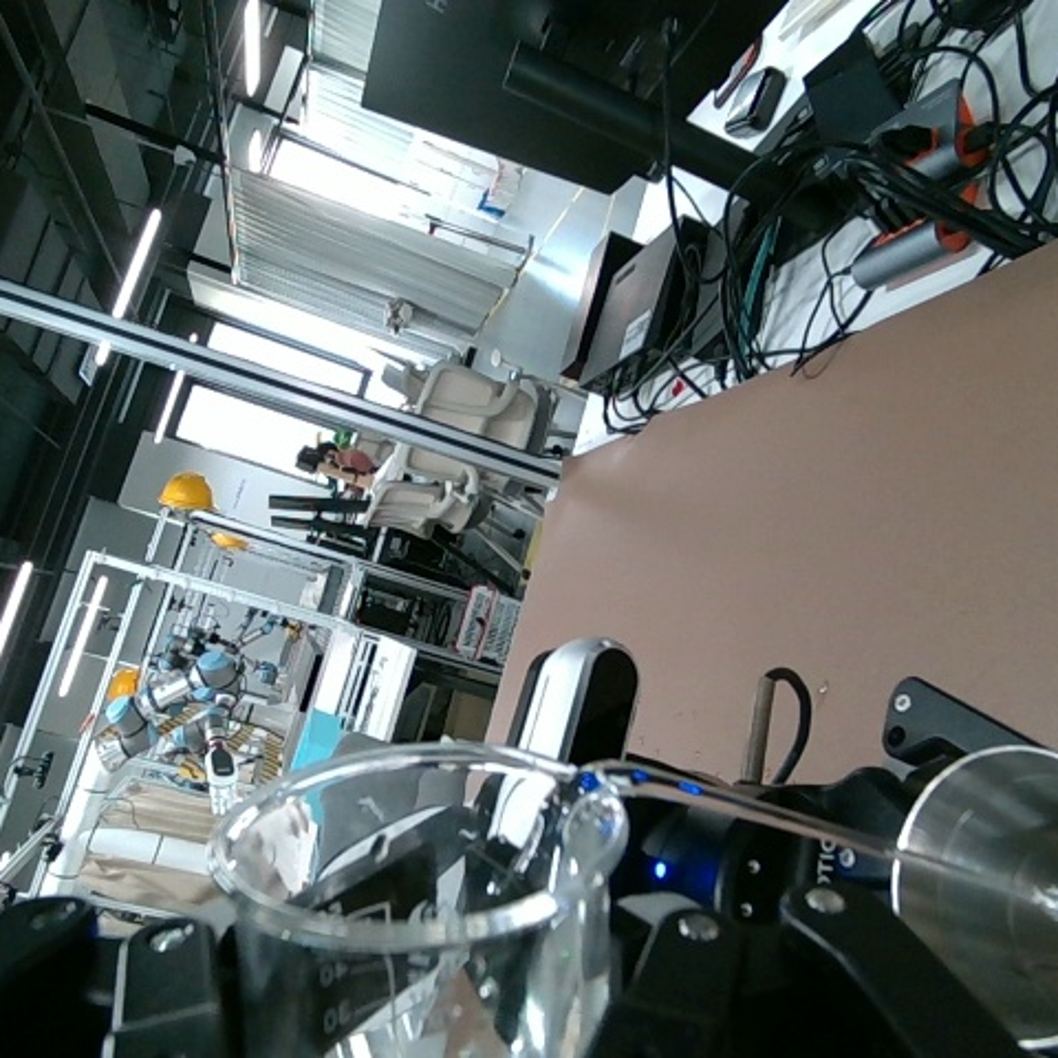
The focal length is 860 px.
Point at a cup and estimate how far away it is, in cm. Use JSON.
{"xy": [417, 887], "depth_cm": 13.7}
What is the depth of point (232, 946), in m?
0.105
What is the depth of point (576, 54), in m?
0.785
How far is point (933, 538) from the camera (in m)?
0.536
